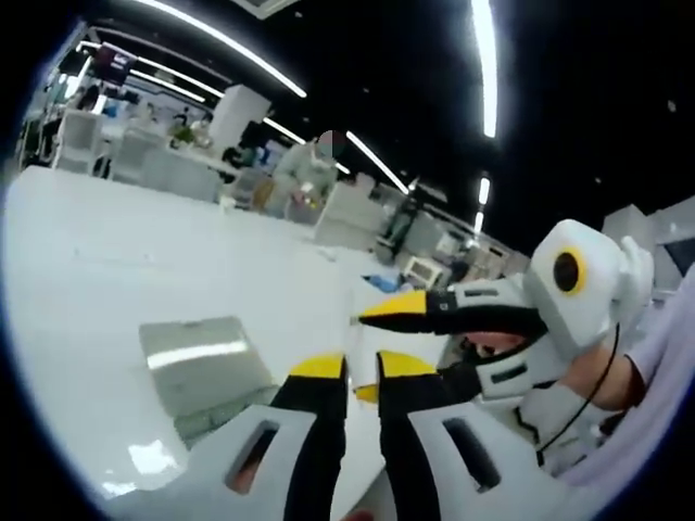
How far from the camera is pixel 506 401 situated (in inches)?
3.42

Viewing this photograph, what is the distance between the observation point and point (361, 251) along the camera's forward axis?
5.939 ft

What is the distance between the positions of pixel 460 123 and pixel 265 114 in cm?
445.5

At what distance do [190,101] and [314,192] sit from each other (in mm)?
5322

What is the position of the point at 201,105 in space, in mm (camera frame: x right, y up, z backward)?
(-3817, 3623, -3864)

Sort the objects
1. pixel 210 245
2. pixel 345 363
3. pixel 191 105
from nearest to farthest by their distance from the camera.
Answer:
pixel 345 363 < pixel 210 245 < pixel 191 105

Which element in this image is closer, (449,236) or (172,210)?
(172,210)

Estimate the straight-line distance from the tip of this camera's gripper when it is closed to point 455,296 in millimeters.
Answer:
80

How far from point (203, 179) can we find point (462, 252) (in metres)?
5.309

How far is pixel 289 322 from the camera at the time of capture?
50.1cm

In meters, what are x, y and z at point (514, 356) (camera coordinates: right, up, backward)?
(0.092, -0.060, -0.102)

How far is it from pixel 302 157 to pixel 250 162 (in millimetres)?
2475

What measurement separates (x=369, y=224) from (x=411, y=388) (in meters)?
1.646

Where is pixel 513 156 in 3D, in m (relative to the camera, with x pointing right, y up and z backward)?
(2.309, 1.417, -2.624)

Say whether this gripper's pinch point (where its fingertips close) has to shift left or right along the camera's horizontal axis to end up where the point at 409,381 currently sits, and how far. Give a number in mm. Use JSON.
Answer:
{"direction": "right", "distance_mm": 23}

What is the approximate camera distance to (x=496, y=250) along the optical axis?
199.87 inches

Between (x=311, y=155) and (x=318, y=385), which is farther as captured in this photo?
(x=311, y=155)

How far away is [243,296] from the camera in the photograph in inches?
19.44

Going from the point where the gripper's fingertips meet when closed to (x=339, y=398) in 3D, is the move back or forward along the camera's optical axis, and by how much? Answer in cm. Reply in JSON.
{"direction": "back", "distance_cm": 5.5}

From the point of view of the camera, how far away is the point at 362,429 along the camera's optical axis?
0.982 ft

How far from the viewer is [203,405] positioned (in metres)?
0.178

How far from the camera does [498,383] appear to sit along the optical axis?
0.093 metres

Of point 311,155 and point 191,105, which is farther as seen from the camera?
point 191,105

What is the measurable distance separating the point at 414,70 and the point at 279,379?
317.4 cm

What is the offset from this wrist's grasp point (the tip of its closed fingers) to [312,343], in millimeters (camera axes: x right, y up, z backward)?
(-94, -147, -349)

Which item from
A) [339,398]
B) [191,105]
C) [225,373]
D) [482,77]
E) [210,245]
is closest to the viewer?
[339,398]

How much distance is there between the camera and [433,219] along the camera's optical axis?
5382 mm
